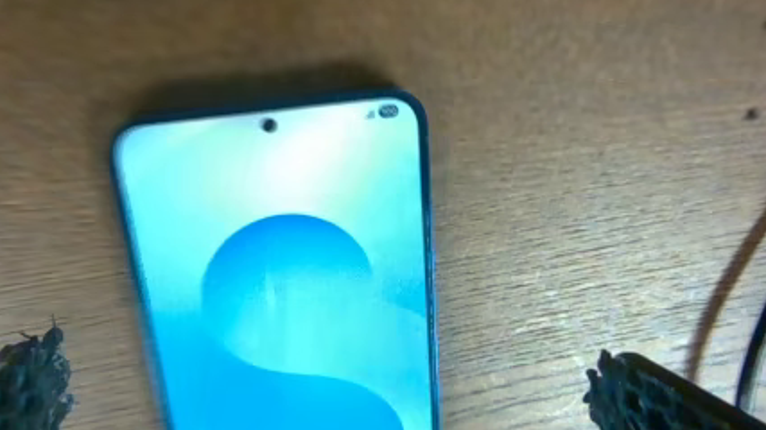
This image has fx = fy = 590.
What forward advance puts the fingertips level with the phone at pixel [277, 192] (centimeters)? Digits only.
5.2
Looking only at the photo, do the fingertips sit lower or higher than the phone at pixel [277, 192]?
lower
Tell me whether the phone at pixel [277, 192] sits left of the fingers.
yes
